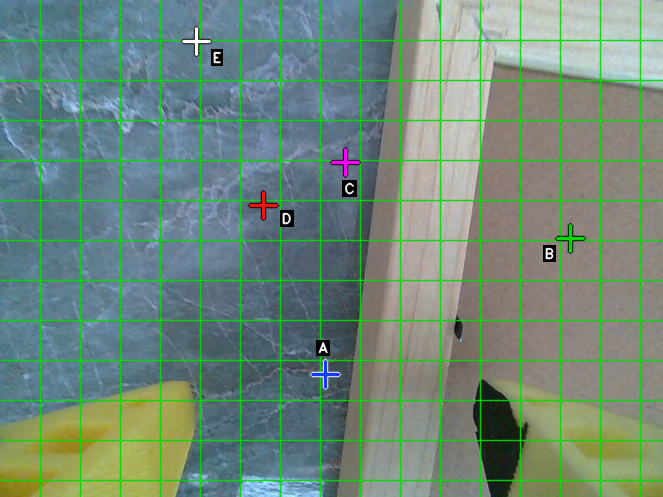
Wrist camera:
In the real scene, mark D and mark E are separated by 46 millimeters, point to point.
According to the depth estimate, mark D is 113 millimeters from the camera.
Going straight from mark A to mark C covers 62 millimeters.
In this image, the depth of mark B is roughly 122 millimeters.
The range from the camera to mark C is 114 millimeters.
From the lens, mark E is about 107 millimeters away.
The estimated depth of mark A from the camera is 121 millimeters.
